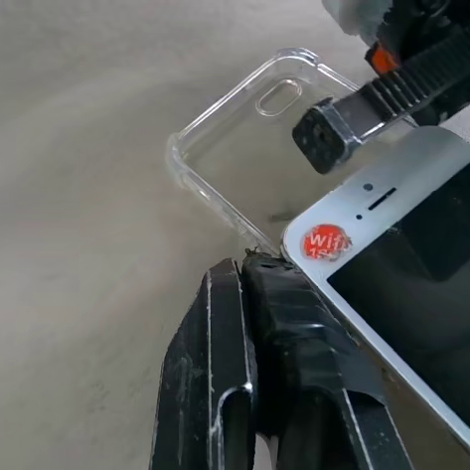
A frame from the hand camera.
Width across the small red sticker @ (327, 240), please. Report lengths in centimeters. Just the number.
1.2
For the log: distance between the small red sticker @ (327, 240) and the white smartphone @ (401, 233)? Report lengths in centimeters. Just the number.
1.8
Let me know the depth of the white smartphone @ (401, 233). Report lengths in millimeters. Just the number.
95
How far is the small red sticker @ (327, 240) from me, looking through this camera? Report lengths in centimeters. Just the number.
9.6
